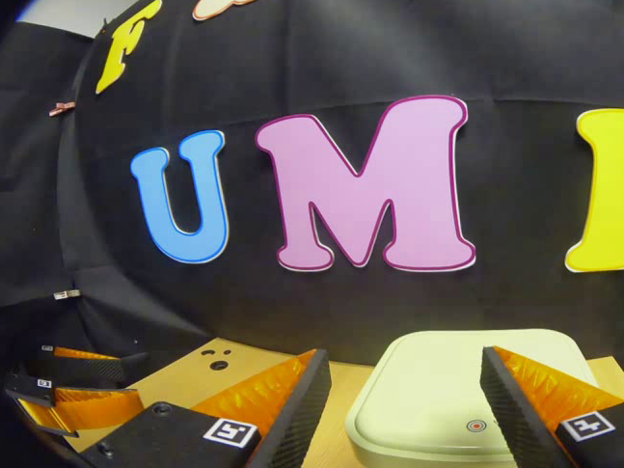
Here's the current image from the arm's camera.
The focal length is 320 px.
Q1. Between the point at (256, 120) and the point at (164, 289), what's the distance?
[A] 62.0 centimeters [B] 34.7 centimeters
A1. A

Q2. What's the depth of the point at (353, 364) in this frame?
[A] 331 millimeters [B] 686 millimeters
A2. B

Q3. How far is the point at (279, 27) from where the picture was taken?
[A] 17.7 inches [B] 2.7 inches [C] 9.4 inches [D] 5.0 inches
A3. A

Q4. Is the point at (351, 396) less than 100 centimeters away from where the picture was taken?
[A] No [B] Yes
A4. B

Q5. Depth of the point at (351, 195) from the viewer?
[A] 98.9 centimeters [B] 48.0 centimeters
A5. B

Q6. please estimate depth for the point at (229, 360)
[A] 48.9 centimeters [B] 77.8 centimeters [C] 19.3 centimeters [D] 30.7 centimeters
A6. B

